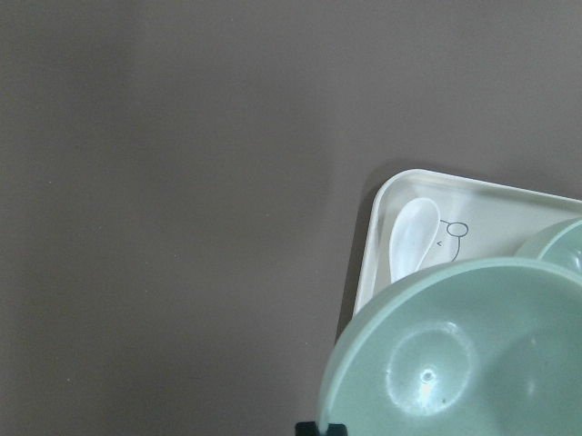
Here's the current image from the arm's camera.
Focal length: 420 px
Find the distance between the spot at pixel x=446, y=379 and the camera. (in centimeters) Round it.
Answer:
About 20 centimeters.
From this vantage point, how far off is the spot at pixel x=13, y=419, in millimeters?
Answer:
I'd estimate 305 millimeters.
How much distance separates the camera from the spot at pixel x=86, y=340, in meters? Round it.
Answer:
Its depth is about 0.31 meters.
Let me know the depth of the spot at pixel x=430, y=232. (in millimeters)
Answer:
Around 328 millimeters.
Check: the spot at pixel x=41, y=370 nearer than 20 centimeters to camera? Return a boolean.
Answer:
false
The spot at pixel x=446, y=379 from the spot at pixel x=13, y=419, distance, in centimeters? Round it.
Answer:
It comes to 30 centimeters.
